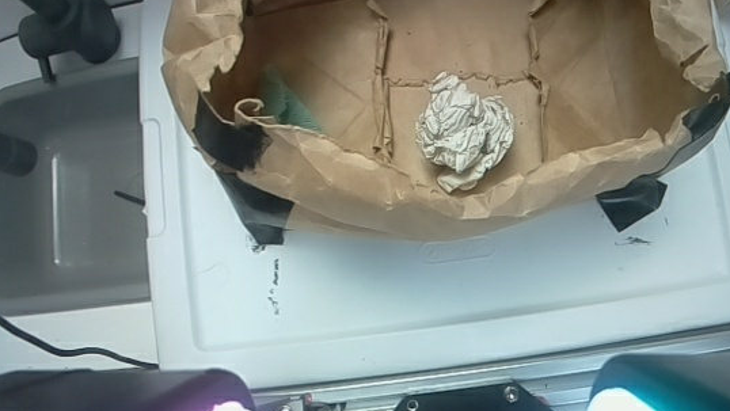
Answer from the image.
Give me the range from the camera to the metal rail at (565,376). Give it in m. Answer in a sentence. From the viewpoint of this photo, the metal rail at (565,376) is 0.288 m away.
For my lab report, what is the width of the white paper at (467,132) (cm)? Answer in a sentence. Width-wise, the white paper at (467,132) comes in at 5.9 cm.
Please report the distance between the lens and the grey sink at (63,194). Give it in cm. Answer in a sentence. The distance from the camera to the grey sink at (63,194) is 39.2 cm.
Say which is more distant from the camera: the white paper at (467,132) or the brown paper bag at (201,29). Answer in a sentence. Given the white paper at (467,132) and the brown paper bag at (201,29), the farther one from the lens is the white paper.
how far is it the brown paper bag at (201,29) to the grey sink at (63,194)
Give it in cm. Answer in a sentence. The grey sink at (63,194) lies at a distance from the brown paper bag at (201,29) of about 30.0 cm.
